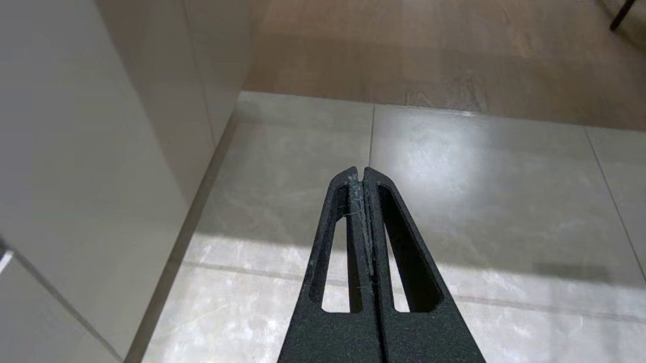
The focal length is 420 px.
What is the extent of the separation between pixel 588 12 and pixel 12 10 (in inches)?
79.88

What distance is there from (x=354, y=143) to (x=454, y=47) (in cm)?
66.1

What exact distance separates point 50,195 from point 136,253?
0.752ft

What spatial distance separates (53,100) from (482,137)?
1.053m

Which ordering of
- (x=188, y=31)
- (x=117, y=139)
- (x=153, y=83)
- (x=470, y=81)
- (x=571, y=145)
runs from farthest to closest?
(x=470, y=81), (x=571, y=145), (x=188, y=31), (x=153, y=83), (x=117, y=139)

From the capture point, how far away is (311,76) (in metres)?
1.378

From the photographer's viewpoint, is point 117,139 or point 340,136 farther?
point 340,136

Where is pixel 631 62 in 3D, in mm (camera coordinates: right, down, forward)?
(1088, -420, 1519)

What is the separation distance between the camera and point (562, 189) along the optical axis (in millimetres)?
1077

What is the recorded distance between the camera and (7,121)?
0.382 metres

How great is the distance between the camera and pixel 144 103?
24.64 inches

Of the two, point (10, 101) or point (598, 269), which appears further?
point (598, 269)

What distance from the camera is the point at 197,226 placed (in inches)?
37.69

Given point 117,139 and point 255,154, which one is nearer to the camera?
point 117,139

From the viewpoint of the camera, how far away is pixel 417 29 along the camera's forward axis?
5.345ft

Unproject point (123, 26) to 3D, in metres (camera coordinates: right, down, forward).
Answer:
(-0.252, -0.195, 0.548)

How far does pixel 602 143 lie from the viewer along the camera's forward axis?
1203 mm

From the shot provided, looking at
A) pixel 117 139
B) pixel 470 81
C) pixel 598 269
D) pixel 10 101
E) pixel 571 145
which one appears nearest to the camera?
pixel 10 101

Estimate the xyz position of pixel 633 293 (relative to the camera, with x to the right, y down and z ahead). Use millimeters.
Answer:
(650, 236, 875)

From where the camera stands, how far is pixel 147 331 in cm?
78.8

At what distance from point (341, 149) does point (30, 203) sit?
803 millimetres

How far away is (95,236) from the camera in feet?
1.775

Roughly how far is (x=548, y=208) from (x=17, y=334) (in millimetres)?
1054
